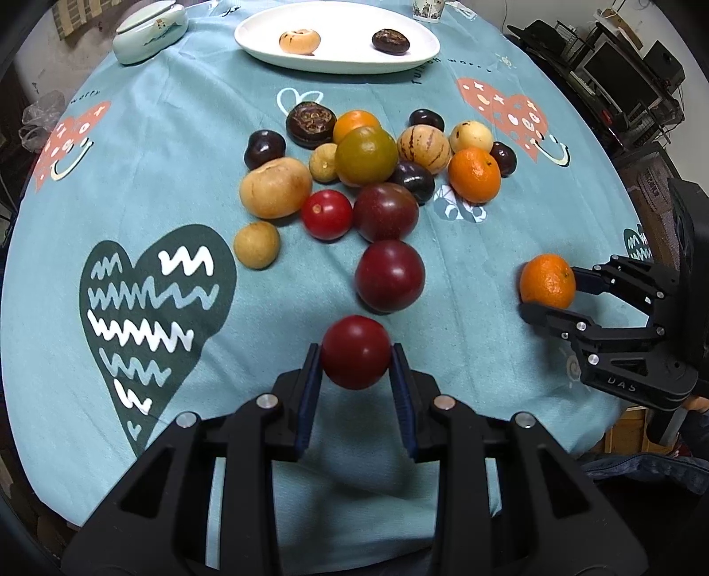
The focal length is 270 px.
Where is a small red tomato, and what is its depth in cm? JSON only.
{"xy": [354, 341], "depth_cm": 10.7}
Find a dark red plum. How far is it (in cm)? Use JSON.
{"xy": [389, 275], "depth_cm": 13.5}
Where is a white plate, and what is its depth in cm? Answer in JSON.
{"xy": [336, 66], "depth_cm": 19.5}
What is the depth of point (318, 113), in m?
0.181
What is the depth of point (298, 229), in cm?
17.0
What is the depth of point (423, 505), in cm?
12.6
